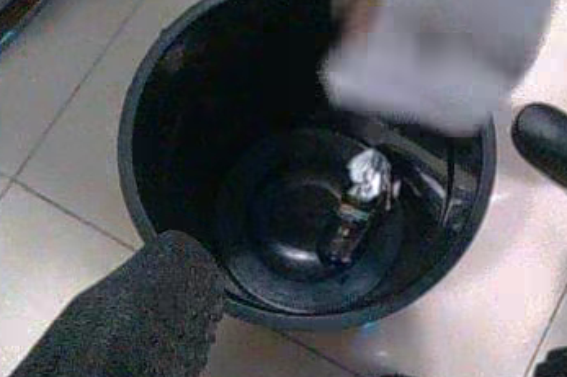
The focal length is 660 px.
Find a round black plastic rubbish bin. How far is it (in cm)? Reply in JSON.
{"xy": [278, 175], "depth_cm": 70.8}
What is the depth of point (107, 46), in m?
0.730
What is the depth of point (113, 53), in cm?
72.9
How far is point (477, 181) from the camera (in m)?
0.466
